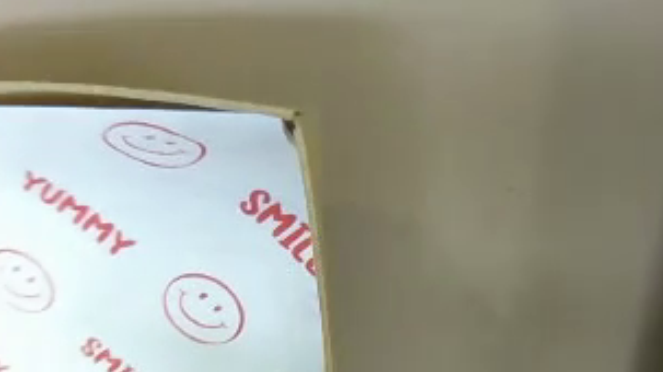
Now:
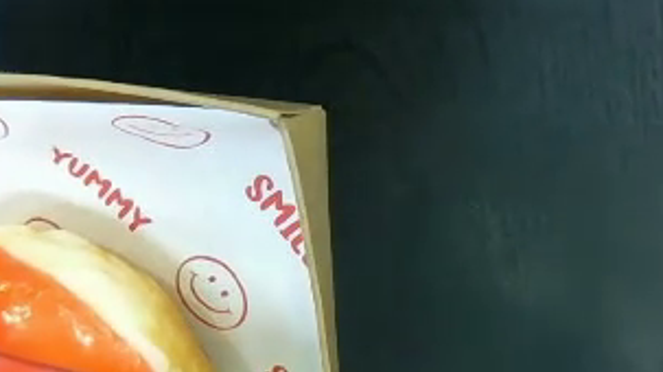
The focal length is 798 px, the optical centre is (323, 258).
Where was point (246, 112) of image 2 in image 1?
moved
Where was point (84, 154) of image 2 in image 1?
moved
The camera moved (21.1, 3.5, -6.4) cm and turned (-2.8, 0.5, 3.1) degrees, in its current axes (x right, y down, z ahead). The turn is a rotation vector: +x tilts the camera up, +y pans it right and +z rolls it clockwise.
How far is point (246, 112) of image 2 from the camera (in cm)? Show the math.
Match in image 1: it moved, so can't triangulate
Depth: about 13.0 cm
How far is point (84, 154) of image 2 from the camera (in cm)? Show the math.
Match in image 1: it moved, so can't triangulate
Depth: about 13.9 cm
